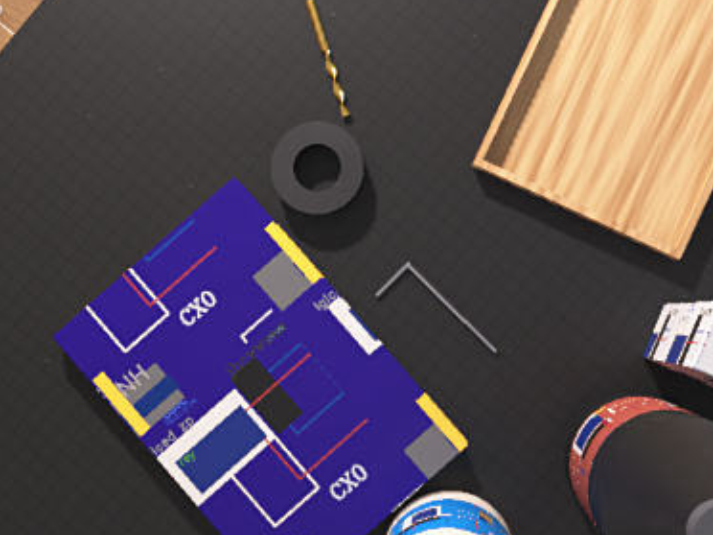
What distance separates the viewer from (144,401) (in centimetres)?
86.3

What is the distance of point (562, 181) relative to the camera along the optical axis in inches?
34.03

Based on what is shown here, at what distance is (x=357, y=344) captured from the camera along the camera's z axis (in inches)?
33.58

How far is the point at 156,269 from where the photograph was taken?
0.865 meters

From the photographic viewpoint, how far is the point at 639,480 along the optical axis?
609mm

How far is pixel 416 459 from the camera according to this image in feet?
2.779

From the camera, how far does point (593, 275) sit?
2.832 ft

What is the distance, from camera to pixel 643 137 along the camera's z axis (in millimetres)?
861

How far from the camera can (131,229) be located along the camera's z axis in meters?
0.889
